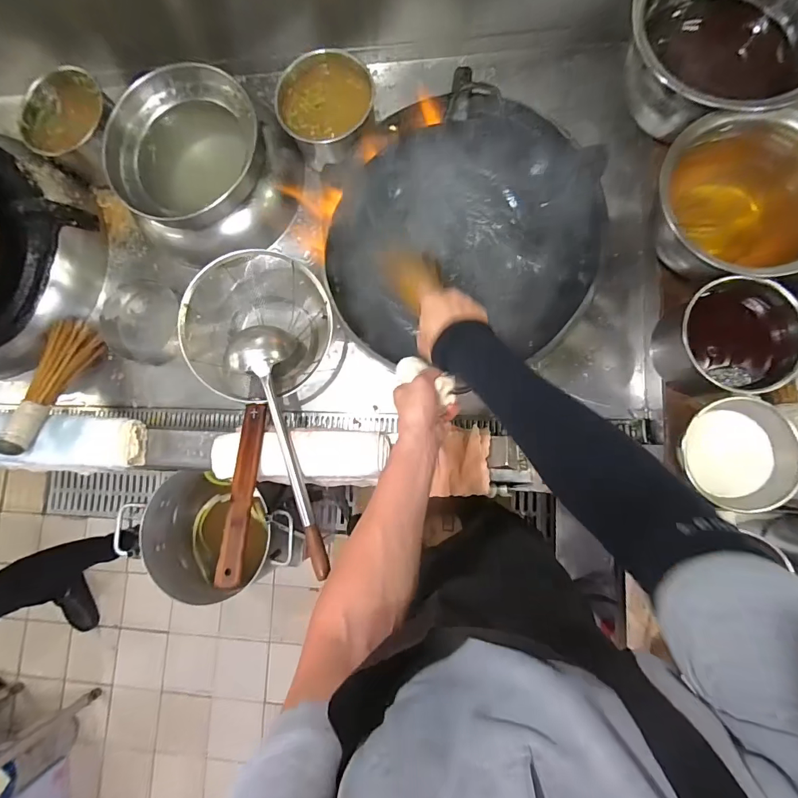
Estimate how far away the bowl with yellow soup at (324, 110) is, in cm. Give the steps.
Endpoints: (319, 49), (319, 171)
Actual size ~ 24.5 cm
Apparent size = 171 - 49 = 122 px
Focal length ~ 410 px
Distance = focal length * actual size / apparent size = 410 * 24.5 / 122 = 82.3 cm
